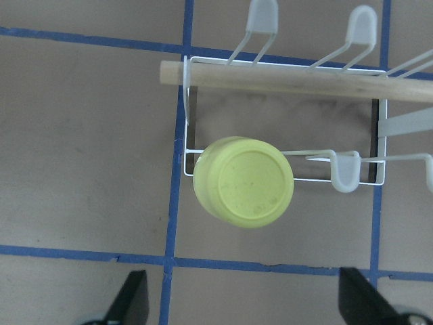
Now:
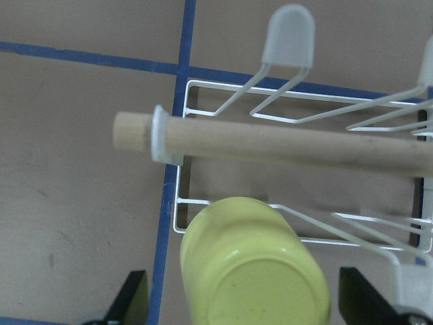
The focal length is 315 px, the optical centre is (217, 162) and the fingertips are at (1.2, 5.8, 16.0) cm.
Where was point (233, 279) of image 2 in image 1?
[233, 164]
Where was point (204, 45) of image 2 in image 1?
[202, 29]
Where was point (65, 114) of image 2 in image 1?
[94, 86]
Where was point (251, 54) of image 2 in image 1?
[237, 37]
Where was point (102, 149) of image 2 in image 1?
[125, 111]
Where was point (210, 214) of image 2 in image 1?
[214, 143]
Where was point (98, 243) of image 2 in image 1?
[124, 187]
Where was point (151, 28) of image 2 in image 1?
[160, 17]
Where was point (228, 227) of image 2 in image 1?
[228, 142]
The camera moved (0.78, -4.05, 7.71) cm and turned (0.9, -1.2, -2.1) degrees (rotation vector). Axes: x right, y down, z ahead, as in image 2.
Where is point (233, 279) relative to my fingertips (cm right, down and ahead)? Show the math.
Same point in image 1: (233, 164)
Lens distortion: small
Without the rotation = (233, 164) rotated by (-0.9, 1.2, 2.1) degrees = (239, 170)
Shift in y = 170 - 279 = -109 px
Pixels from centre = 170 - 162 = 8 px
Depth = (focal length * move down - pixels from centre * move ahead) / shift = (315 * (-4.05) - 8 * 7.71) / (-109) = (-1275.75 - 61.68) / (-109) = -1337.43 / (-109) = 12.3 cm
Right of the camera = (x - centre x) * depth / focal length = (233 - 217) * 12.3 / 315 = 0.6 cm
Down from the camera = (y - centre y) * depth / focal length = (279 - 162) * 12.3 / 315 = 4.6 cm
From the fingertips = (right, down, depth) - fingertips = (0.6, 4.6, 12.3) - (1.2, 5.8, 16.0) = (-0.6, -1.2, -3.7) cm
Between the fingers? maybe
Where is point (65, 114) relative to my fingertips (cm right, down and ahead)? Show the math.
Same point in image 1: (94, 86)
Lens distortion: small
Without the rotation = (94, 86) rotated by (-0.9, 1.2, 2.1) degrees = (105, 88)
Shift in x = 105 - 65 = 40 px
Pixels from centre = 105 - 217 = -112 px
Depth = (focal length * move right - pixels from centre * move ahead) / shift = (315 * 0.78 - (-112) * 7.71) / 40 = (245.7 - (-863.52)) / 40 = 1109.22 / 40 = 27.7 cm
Right of the camera = (x - centre x) * depth / focal length = (65 - 217) * 27.7 / 315 = -13.4 cm
Down from the camera = (y - centre y) * depth / focal length = (114 - 162) * 27.7 / 315 = -4.2 cm
From the fingertips = (right, down, depth) - fingertips = (-13.4, -4.2, 27.7) - (1.2, 5.8, 16.0) = (-14.6, -10.0, 11.7) cm
Between the fingers? no
